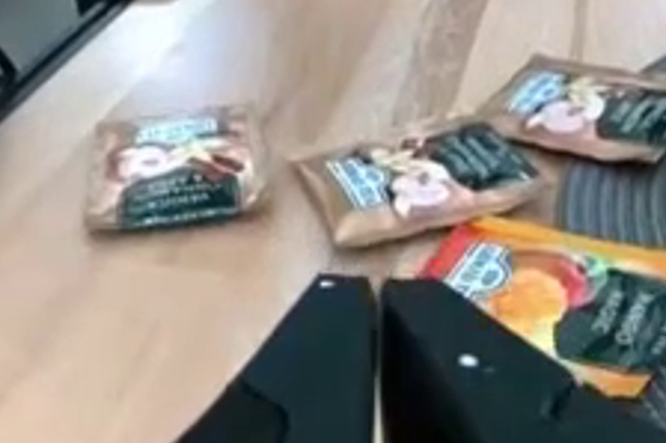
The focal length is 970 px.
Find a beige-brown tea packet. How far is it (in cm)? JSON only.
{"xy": [608, 114], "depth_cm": 35.9}
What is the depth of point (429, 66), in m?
0.415
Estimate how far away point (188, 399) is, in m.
0.259
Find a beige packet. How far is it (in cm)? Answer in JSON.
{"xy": [402, 185], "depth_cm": 33.1}
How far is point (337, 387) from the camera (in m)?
0.074
